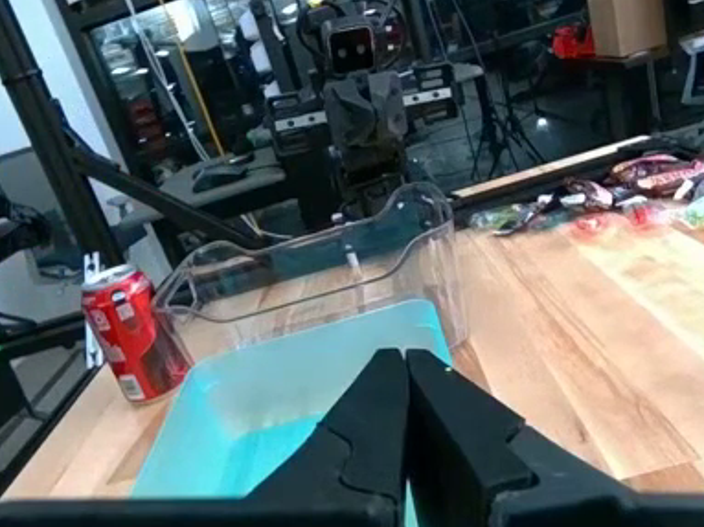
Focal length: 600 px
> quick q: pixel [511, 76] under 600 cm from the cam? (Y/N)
Y.
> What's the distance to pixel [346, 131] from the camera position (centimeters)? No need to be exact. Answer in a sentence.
From the lens, pixel [346, 131] is about 54 cm away.
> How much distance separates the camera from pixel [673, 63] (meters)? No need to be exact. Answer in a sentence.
Along the camera's viewing axis, pixel [673, 63] is 2.47 m out.
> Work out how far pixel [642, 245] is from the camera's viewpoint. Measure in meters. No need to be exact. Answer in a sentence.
The camera is separated from pixel [642, 245] by 0.56 m.
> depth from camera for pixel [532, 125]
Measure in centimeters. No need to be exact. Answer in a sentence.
The camera is separated from pixel [532, 125] by 325 cm.
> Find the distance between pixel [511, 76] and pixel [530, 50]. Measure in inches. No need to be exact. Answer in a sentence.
As the crow flies, pixel [511, 76] to pixel [530, 50] is 6 in.
